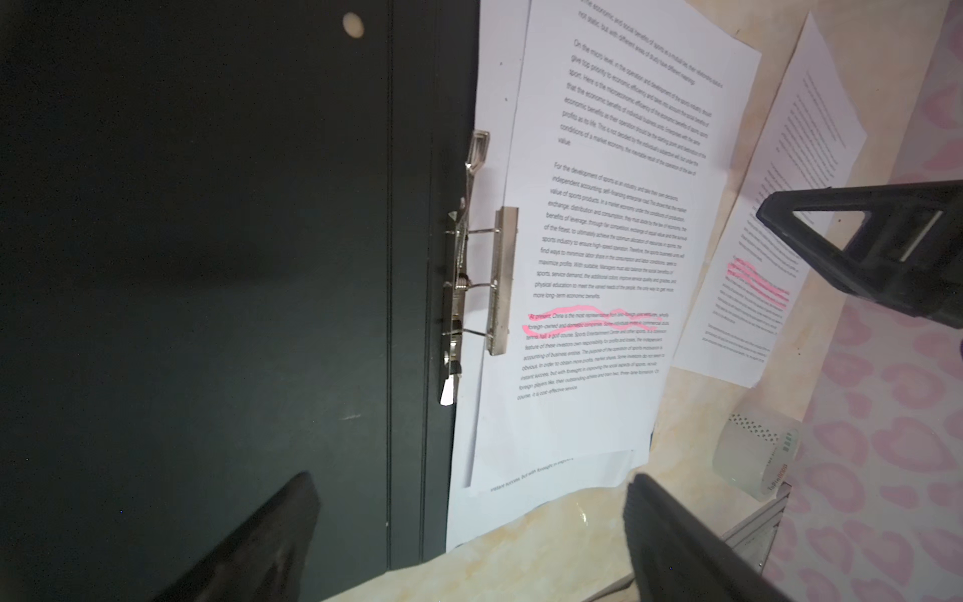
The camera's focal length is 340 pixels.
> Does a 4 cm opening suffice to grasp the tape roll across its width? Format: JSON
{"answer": false}
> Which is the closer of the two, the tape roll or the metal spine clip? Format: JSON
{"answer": "metal spine clip"}
